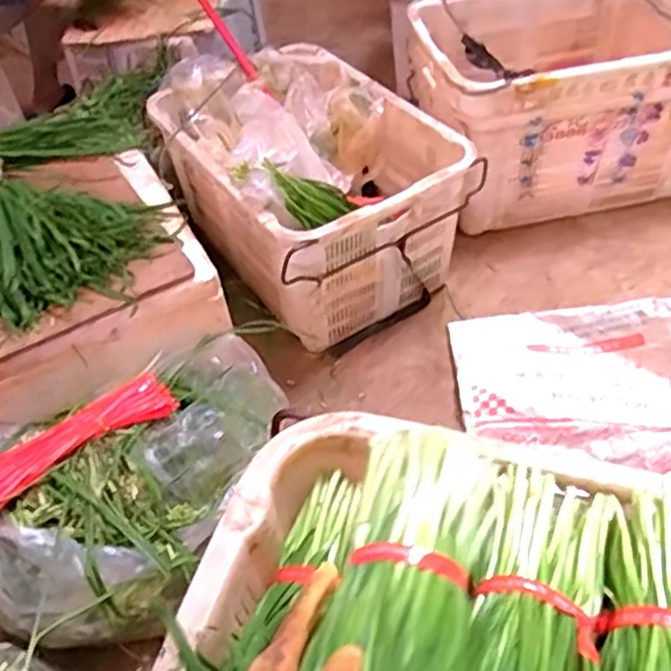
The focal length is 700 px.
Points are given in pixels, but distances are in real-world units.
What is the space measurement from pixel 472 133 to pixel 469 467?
1296 millimetres

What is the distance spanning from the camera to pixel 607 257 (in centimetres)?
183.0

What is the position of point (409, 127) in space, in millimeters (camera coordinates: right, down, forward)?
(176, -498, 1681)

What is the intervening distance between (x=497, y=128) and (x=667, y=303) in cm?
55.1

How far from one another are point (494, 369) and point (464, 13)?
99.8 cm

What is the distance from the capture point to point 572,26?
2021 mm

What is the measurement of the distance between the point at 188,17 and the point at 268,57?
1.158 feet

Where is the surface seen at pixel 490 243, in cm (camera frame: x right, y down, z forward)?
(42.2, -25.1, 190.7)

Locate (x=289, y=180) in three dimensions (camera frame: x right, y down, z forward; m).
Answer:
(-0.096, -0.327, 1.475)

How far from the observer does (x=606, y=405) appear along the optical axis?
1456mm

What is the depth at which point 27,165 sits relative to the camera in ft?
5.00

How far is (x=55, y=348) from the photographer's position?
1217mm

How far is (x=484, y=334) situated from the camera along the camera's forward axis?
1647 mm

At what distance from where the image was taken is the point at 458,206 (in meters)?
1.54

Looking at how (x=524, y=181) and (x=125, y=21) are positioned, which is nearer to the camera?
(x=524, y=181)

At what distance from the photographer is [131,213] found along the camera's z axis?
132.6cm

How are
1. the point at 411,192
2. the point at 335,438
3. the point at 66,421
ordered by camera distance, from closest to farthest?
the point at 335,438 < the point at 66,421 < the point at 411,192

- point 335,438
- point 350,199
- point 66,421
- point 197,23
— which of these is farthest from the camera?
point 197,23

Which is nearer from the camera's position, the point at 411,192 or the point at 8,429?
the point at 8,429

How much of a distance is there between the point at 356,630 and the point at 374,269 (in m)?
1.15

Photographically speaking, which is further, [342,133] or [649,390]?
[342,133]

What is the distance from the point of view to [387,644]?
0.41m

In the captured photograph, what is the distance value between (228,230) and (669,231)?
3.936 ft
